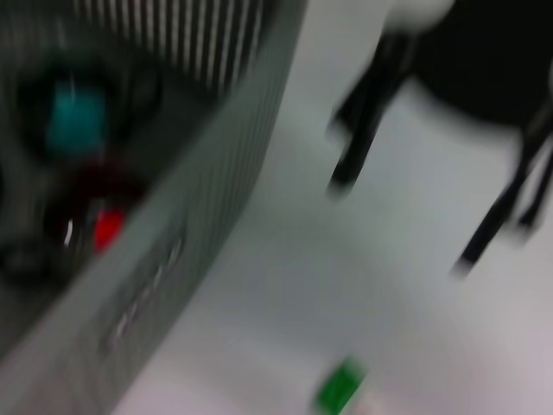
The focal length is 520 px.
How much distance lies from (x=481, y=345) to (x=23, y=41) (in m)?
0.36

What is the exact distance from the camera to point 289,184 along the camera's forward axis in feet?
1.15

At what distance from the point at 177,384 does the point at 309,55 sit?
9.96 inches

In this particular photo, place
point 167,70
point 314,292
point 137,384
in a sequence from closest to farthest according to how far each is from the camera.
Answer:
1. point 137,384
2. point 314,292
3. point 167,70

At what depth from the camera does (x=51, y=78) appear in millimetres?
326

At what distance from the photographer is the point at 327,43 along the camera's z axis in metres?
0.41

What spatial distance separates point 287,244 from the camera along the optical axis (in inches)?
13.02

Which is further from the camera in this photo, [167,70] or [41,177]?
[167,70]

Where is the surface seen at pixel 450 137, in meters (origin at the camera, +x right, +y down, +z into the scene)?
(0.131, -0.054, 0.387)

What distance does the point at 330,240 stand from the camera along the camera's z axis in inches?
13.25

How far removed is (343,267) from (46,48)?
0.25 meters

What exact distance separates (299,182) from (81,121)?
0.14 meters

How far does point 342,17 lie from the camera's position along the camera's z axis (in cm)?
42.2

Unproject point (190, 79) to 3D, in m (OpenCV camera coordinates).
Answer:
(-0.055, -0.091, 0.362)

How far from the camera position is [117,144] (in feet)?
1.10

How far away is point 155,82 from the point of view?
358 mm

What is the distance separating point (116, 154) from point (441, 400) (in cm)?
24.4

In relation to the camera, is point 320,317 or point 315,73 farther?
point 315,73

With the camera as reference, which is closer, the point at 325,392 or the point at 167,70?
the point at 325,392

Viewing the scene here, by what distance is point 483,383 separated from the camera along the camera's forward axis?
12.27 inches

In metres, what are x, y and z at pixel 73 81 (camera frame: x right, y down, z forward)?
(-0.122, -0.080, 0.327)

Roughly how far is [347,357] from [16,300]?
0.18 meters

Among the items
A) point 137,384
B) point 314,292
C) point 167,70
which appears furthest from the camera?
point 167,70
